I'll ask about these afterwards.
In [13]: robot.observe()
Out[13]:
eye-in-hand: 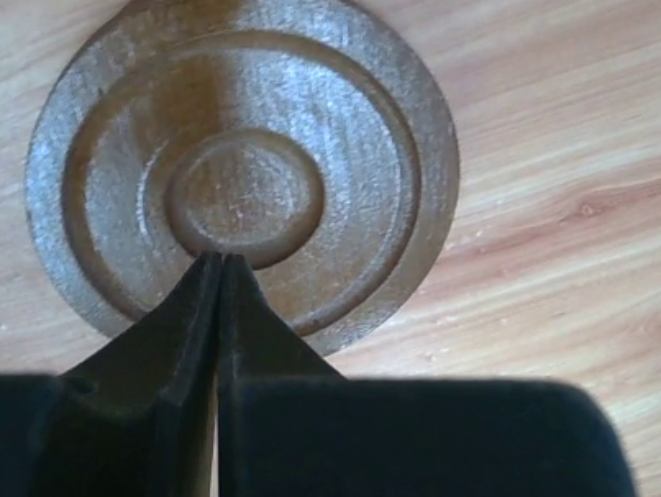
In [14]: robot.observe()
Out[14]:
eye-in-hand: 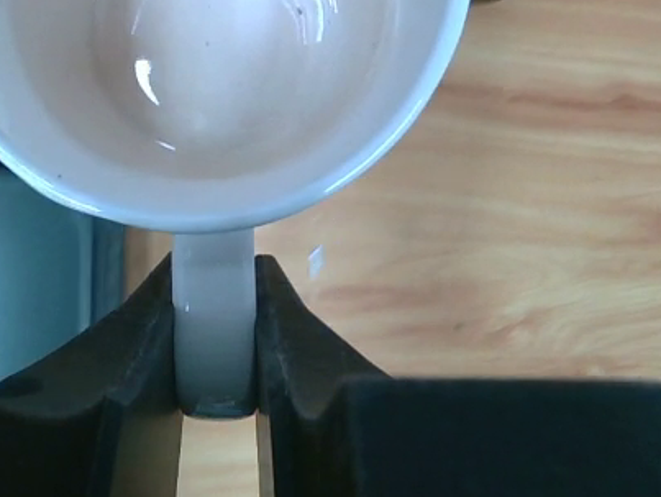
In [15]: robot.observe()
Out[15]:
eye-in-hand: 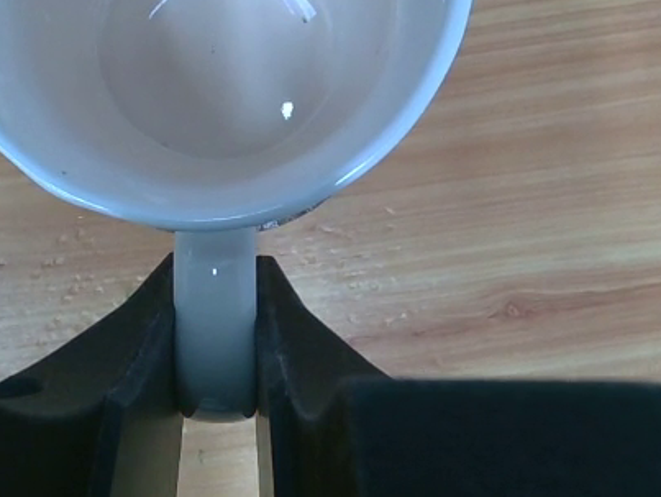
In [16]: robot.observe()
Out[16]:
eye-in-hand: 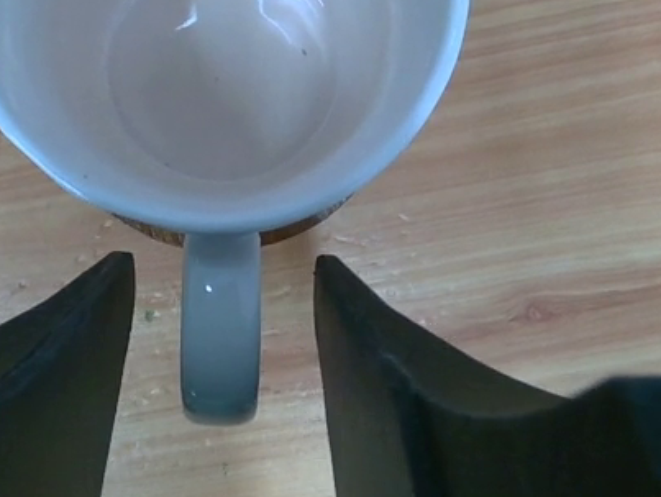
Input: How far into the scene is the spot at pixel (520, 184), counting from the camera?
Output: 21.2 cm
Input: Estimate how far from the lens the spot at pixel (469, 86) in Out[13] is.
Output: 16.6 cm
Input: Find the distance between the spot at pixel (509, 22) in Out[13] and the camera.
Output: 15.9 cm
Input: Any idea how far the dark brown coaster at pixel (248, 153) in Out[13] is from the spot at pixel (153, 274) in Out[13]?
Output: 4.2 cm
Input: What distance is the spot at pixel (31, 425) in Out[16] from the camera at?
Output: 7.7 cm
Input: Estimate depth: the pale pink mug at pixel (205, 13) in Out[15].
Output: 13.4 cm
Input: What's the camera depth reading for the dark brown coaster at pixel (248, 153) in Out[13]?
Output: 15.6 cm
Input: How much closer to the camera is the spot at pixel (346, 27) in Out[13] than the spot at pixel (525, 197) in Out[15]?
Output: 7.0 cm
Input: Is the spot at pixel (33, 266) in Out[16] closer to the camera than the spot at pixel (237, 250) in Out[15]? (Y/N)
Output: N
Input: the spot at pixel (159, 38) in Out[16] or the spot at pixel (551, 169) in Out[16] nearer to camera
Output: The spot at pixel (159, 38) in Out[16]
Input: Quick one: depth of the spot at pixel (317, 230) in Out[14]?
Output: 27.6 cm
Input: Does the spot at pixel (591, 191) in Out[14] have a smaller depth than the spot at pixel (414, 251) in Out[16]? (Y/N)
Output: N
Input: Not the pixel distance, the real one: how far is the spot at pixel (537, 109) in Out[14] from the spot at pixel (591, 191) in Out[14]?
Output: 4.6 cm
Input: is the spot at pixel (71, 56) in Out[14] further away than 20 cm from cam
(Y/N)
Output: N
